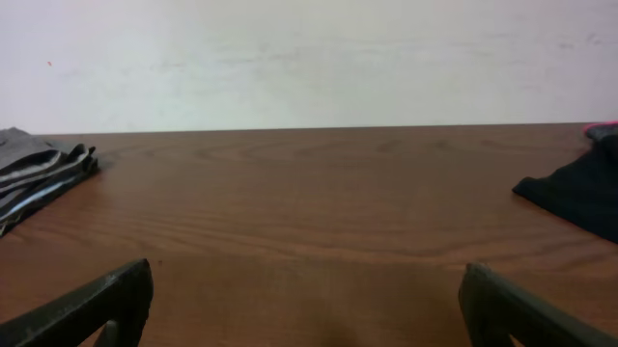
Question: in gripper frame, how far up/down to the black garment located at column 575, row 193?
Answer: 10.2 centimeters down

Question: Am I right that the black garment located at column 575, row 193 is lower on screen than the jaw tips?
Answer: no

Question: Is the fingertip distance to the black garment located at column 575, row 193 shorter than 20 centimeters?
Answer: no

